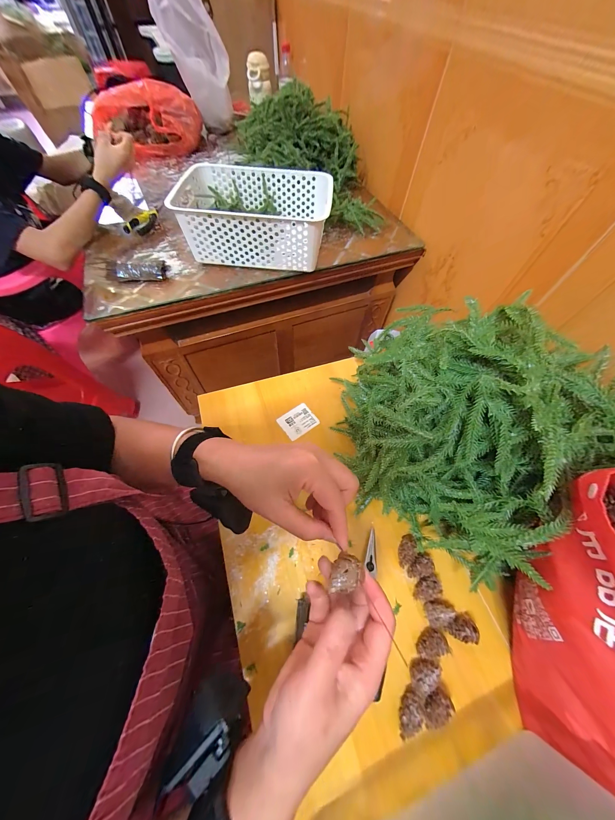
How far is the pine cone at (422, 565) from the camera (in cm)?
32.7
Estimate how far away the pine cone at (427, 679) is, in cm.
27.9
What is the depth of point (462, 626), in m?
0.291
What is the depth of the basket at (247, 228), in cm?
56.8
